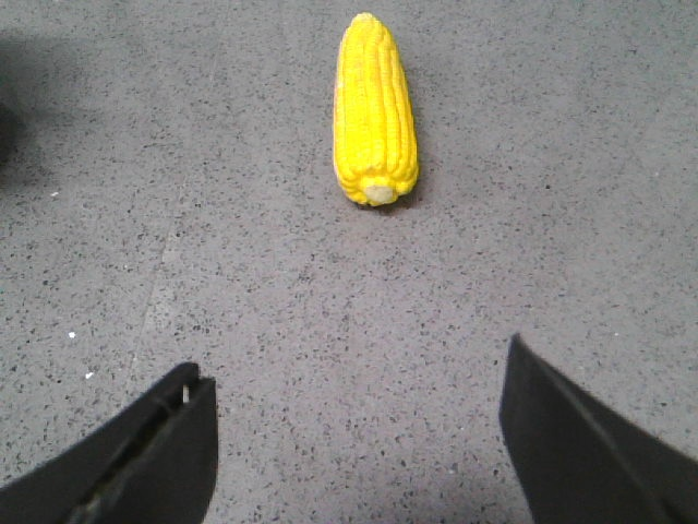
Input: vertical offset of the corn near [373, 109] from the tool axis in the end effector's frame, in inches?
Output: Up: 1.4 in.
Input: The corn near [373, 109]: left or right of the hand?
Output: Right.
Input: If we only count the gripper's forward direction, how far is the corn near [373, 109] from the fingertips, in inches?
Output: 9.4 in.
